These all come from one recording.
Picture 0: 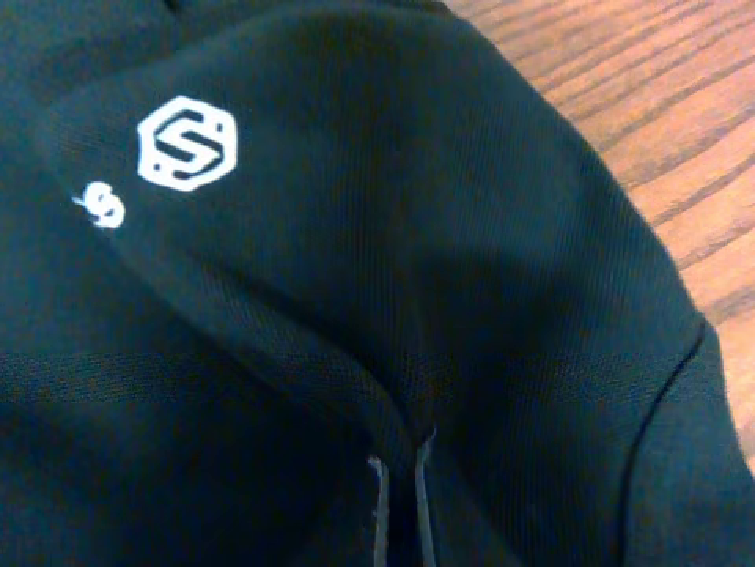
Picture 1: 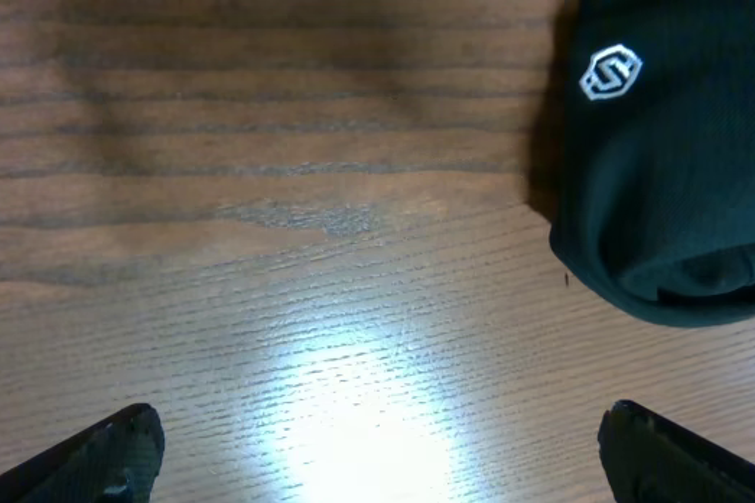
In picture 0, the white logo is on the left.
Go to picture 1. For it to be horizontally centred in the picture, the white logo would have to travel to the left.
